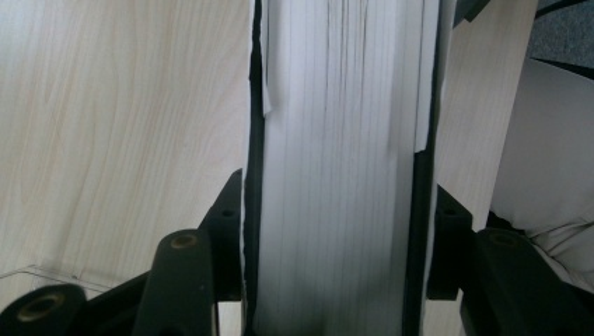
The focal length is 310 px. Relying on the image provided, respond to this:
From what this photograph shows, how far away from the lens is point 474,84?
270mm

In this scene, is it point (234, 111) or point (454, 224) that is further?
point (234, 111)

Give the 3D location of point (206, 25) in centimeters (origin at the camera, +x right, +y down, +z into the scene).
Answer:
(-8.5, -13.3, 28.2)

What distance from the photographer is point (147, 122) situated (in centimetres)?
28.4

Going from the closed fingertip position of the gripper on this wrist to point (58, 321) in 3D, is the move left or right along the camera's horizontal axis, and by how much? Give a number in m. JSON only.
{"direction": "left", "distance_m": 0.050}

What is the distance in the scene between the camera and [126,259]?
0.926 ft

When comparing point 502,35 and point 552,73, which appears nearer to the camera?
point 502,35

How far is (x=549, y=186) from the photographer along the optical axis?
0.344 meters

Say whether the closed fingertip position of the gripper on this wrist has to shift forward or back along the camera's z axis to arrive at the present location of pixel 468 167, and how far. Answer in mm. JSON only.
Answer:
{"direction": "forward", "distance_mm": 156}

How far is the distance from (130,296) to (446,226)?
7.3 cm

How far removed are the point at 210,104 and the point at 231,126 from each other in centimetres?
2.9

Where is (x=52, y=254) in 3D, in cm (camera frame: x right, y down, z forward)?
(-23.3, 8.2, 28.7)

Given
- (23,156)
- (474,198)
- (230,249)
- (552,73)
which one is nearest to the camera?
(230,249)

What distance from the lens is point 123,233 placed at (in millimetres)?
283

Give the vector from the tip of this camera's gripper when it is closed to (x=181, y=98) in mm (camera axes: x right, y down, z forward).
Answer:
(-118, -72, 169)

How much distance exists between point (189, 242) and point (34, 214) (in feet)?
1.042

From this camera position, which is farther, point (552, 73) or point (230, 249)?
point (552, 73)

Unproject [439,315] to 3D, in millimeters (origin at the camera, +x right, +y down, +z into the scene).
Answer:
(126, 132, 269)

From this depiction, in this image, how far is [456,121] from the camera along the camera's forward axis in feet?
0.888

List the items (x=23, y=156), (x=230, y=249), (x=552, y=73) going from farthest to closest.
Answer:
(x=552, y=73)
(x=23, y=156)
(x=230, y=249)

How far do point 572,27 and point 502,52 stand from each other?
3.110ft

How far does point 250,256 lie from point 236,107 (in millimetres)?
226

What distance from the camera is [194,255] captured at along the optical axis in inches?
2.53

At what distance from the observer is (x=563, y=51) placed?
90.2cm

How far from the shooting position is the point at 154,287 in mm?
55

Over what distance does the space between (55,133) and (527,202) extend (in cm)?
51.6

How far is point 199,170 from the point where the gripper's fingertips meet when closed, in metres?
0.195
